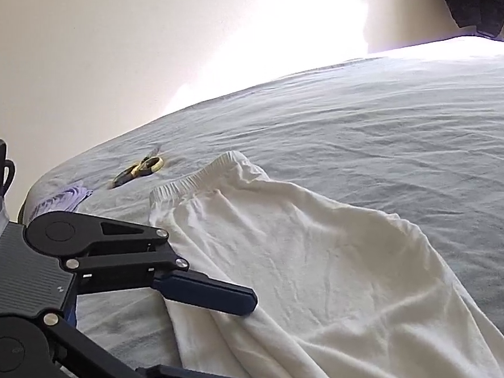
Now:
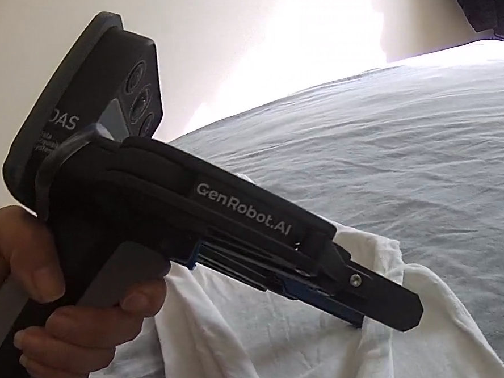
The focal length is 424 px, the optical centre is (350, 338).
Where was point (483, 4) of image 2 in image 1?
[468, 0]
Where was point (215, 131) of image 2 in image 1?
[199, 112]
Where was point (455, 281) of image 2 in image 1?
[445, 255]
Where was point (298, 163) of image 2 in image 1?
[288, 145]
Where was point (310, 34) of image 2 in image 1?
[295, 21]
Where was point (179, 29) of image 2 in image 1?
[166, 10]
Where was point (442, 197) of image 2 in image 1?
[429, 182]
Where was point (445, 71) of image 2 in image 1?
[428, 64]
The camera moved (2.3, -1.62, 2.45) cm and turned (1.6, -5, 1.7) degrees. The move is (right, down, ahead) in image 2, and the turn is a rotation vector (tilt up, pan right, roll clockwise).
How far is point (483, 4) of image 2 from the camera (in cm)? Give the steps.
Match in image 1: (468, 0)
Lens distortion: too large to triangulate
Depth ≈ 169.0 cm
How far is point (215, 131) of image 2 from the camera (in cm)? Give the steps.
Match in image 1: (199, 112)
Lens distortion: too large to triangulate
Depth ≈ 94.2 cm
